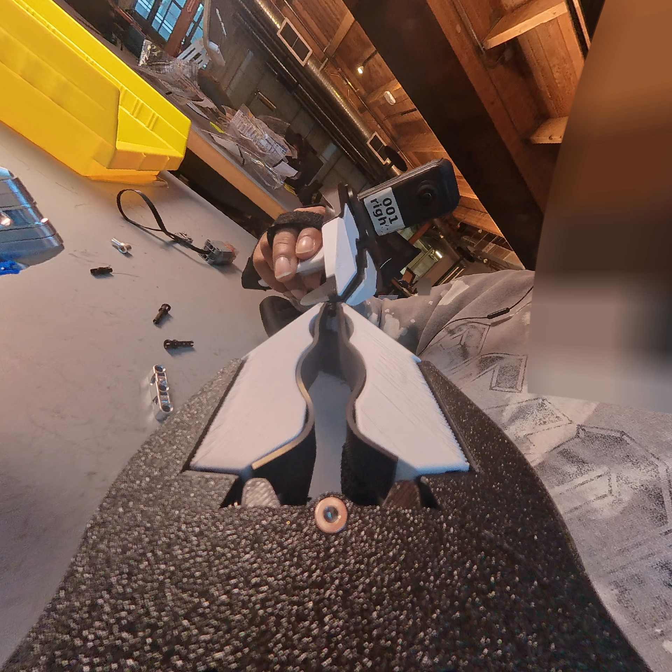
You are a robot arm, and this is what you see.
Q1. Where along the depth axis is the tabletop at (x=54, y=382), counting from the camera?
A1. Approx. 14.9 cm.

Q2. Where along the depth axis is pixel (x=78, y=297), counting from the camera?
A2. Approx. 19.7 cm.

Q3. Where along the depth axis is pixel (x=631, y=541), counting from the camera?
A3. Approx. 16.7 cm.

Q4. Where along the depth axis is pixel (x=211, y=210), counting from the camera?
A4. Approx. 55.3 cm.

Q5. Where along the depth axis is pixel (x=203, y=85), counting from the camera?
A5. Approx. 104.9 cm.

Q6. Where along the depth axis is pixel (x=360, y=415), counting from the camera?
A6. Approx. 7.7 cm.

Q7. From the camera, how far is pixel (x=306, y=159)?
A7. Approx. 465.2 cm.

